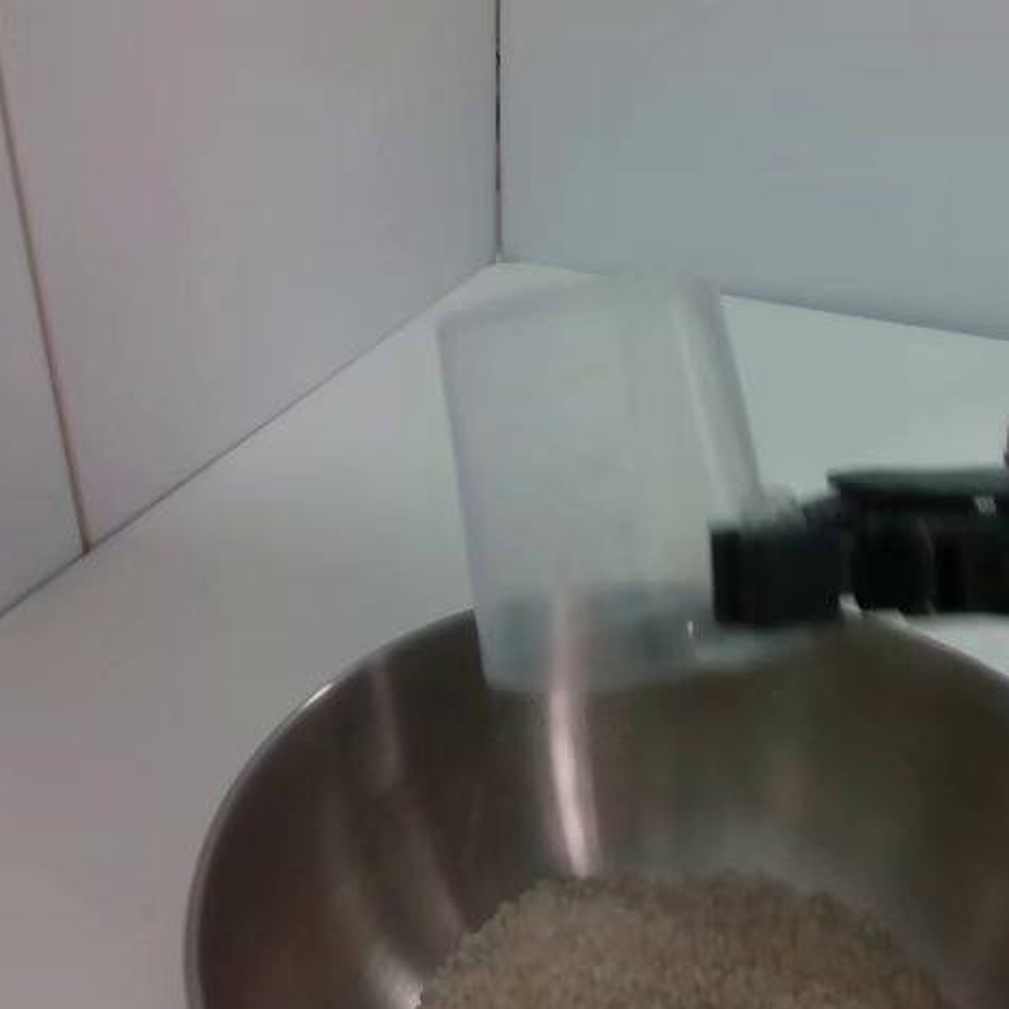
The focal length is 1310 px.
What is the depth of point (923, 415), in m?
0.682
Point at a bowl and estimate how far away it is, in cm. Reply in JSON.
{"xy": [313, 800], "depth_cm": 32.2}
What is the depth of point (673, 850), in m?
0.395
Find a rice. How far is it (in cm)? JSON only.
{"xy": [688, 958], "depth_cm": 36.9}
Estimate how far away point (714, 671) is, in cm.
39.2
